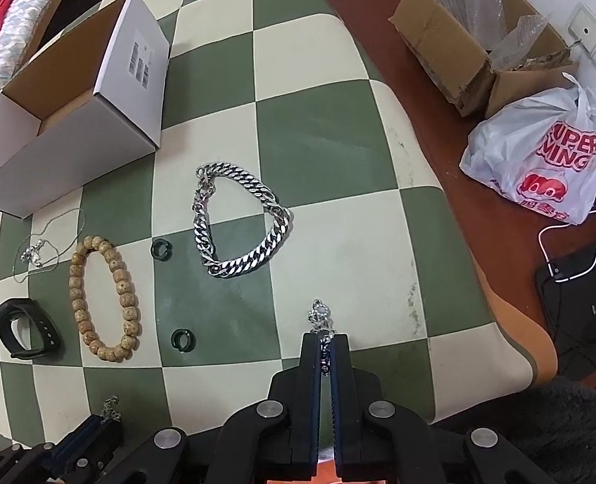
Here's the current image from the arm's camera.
| the spot at pixel [492, 33] → the spot at pixel [333, 71] length (inches) | 25 |
| depth to the spot at pixel [363, 29] (inches) | 28 |
| distance camera to the spot at pixel [333, 71] (inches) | 8 |
| the spot at pixel [226, 104] distance to camera (inches) | 8 |
| depth offset the spot at pixel [492, 33] relative to the spot at pixel [315, 177] (inches) | 14 |
| distance from camera to the spot at pixel [379, 169] (inches) | 7 |
| the spot at pixel [283, 129] range from camera (inches) | 7 |
| real distance the spot at pixel [283, 129] to the spot at pixel [363, 29] (inches) | 29 |
